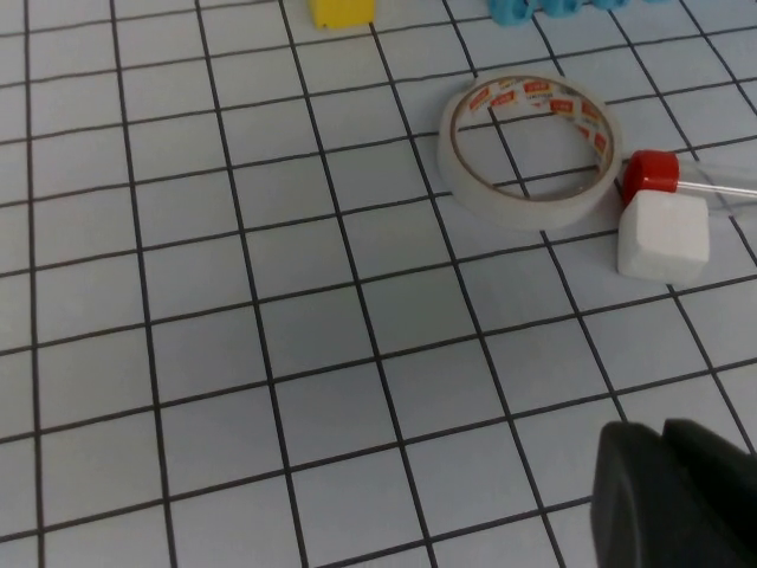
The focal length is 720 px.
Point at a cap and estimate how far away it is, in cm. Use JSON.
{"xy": [653, 168], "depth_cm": 36.8}
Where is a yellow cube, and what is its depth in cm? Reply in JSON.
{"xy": [335, 18], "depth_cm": 44.2}
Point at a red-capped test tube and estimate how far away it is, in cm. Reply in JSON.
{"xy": [726, 188], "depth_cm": 38.6}
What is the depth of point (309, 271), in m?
0.358
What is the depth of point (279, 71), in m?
0.428
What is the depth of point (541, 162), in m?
0.400
